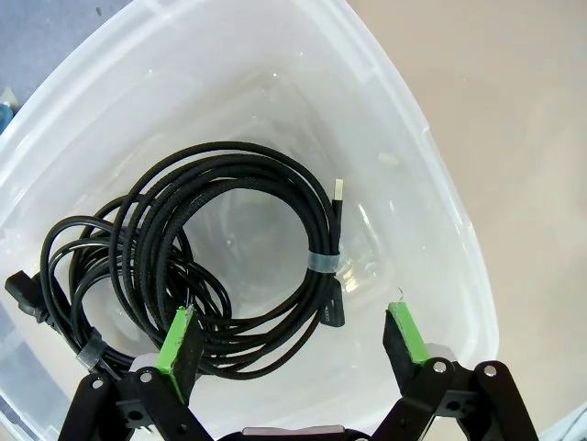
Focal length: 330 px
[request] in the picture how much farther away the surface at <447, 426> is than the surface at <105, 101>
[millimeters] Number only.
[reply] 158
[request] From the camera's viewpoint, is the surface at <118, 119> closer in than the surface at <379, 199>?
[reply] yes
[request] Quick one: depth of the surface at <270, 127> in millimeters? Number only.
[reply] 199
